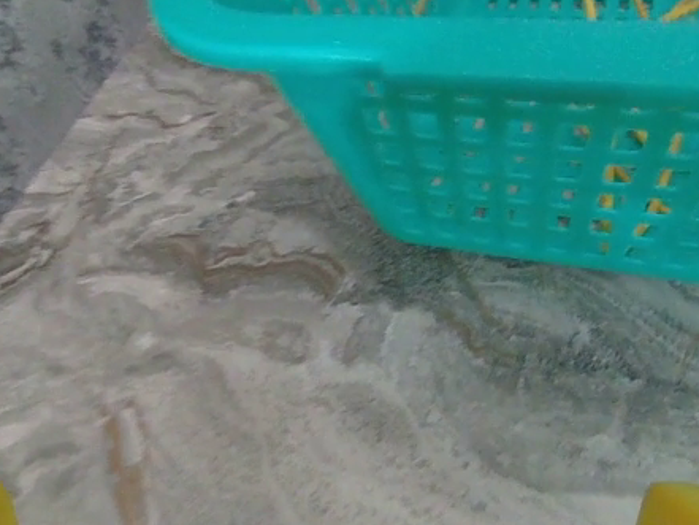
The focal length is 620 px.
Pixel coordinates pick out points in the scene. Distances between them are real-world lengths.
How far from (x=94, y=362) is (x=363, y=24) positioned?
6.00 inches

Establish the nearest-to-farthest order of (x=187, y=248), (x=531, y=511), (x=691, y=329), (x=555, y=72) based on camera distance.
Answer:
(x=555, y=72) → (x=531, y=511) → (x=691, y=329) → (x=187, y=248)

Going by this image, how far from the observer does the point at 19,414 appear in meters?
0.20

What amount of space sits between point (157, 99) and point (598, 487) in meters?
0.25

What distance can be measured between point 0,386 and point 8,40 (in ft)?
0.68

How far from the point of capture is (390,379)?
18.7 cm

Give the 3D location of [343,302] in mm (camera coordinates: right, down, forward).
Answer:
(-2, 13, 206)

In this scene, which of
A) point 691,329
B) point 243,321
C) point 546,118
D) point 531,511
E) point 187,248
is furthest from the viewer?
point 187,248

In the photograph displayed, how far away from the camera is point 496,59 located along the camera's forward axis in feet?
0.34

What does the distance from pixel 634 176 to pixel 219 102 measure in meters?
0.20

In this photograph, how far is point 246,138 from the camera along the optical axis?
10.41 inches

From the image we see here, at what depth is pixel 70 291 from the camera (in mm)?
230

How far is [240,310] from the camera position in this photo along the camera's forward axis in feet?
0.69

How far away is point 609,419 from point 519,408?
23 mm

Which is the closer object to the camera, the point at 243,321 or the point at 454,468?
the point at 454,468

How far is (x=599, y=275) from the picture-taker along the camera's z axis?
19.7 centimetres

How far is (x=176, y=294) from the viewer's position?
0.724ft

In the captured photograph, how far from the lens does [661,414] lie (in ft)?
0.55

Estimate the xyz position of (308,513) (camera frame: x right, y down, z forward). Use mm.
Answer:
(-11, 68, 167)

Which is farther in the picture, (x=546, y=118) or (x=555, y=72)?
(x=546, y=118)

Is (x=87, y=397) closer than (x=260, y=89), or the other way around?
(x=87, y=397)

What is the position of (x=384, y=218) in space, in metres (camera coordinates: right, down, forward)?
(0.011, -0.014, 0.197)

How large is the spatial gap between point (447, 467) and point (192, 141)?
0.18 meters
